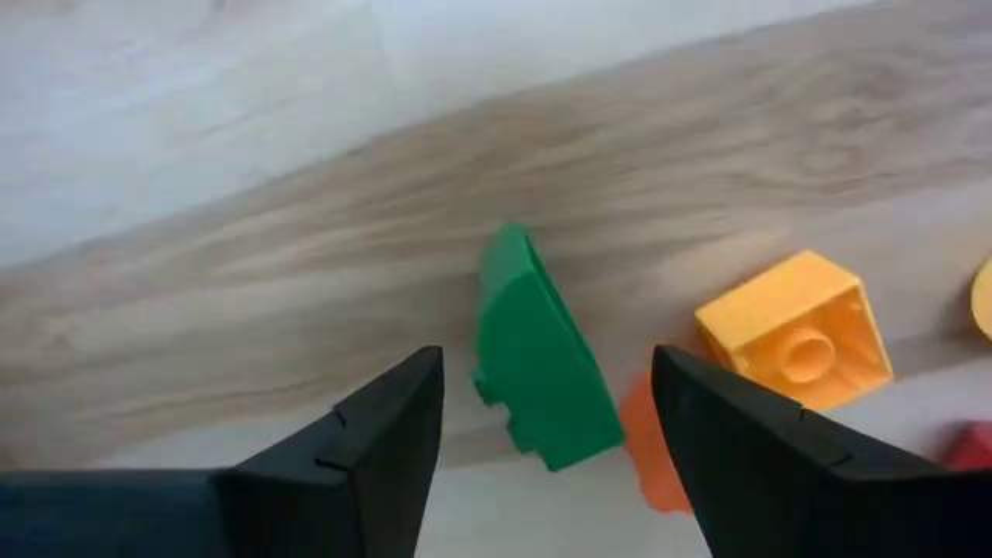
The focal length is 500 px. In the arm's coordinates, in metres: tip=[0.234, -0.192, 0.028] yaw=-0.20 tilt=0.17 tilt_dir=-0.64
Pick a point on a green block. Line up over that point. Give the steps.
Green block: pixel (533, 349)
Where the gripper would land: (547, 371)
Error right in the image ≈ -0.004 m
Error up in the image ≈ 0.008 m
Image right, in the arm's axes = (cos(yaw), sin(yaw)) = (cos(-0.20), sin(-0.20)) = (0.980, -0.199)
Image up, in the arm's axes = (-sin(yaw), cos(yaw)) = (0.199, 0.980)
Move = error right × image right + error up × image up = -0.004 × (0.980, -0.199) + 0.008 × (0.199, 0.980) = (-0.002, 0.009) m
New position = tip + move = (0.234, -0.192) + (-0.002, 0.009) = (0.232, -0.183) m
Distance to move = √((-0.002)² + 0.009²) = 0.009 m
Lined up to begin with (within 0.02 m)? 0.009 < 0.02, so yes
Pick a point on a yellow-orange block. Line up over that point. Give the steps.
Yellow-orange block: pixel (799, 335)
Where the gripper would land: (547, 371)
Error right in the image ≈ 0.061 m
Error up in the image ≈ 0.002 m
Image right, in the arm's axes = (cos(yaw), sin(yaw)) = (cos(-0.20), sin(-0.20)) = (0.980, -0.199)
Image up, in the arm's axes = (-sin(yaw), cos(yaw)) = (0.199, 0.980)
Move = error right × image right + error up × image up = 0.061 × (0.980, -0.199) + 0.002 × (0.199, 0.980) = (0.060, -0.010) m
New position = tip + move = (0.234, -0.192) + (0.060, -0.010) = (0.294, -0.202) m
Distance to move = √(0.060² + (-0.010)²) = 0.061 m
Lined up to begin with (within 0.02 m)? 0.061 ≥ 0.02, so no
